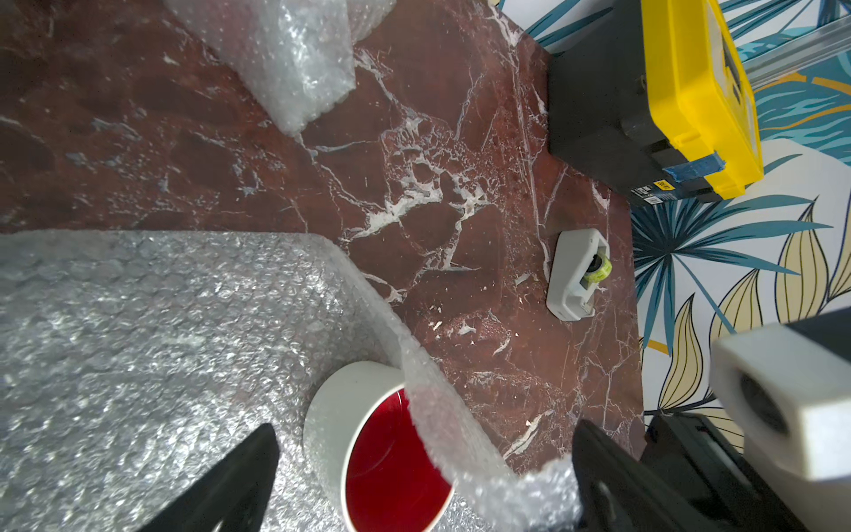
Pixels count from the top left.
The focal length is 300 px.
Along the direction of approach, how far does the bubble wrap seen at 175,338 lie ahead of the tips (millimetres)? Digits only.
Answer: 80
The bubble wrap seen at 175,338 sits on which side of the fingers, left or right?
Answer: left
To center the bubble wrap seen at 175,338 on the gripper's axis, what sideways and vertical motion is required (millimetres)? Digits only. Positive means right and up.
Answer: [-151, -31]
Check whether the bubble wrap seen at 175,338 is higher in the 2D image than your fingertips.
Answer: yes
